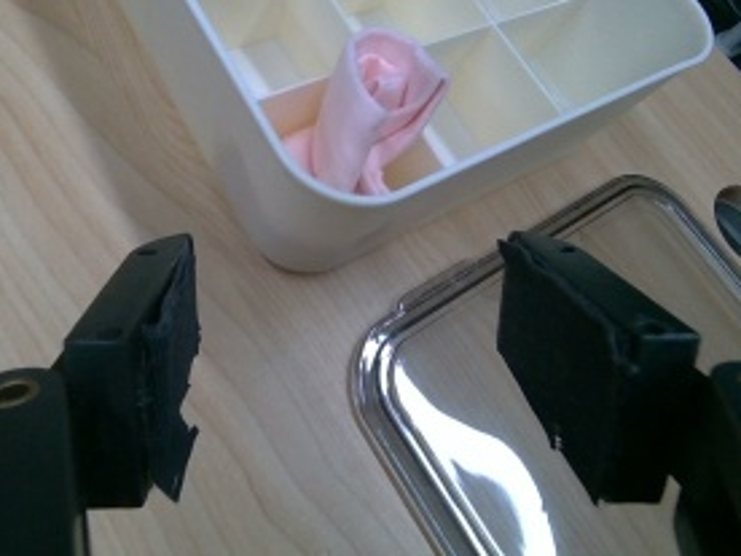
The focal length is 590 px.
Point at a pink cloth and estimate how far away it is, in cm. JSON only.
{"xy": [385, 92], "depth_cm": 19.8}
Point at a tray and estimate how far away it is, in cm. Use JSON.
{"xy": [495, 492], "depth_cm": 21.4}
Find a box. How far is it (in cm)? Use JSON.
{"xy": [251, 38], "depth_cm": 26.4}
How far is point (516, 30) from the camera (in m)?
0.26
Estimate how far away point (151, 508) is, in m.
0.19
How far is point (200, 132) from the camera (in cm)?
23.0
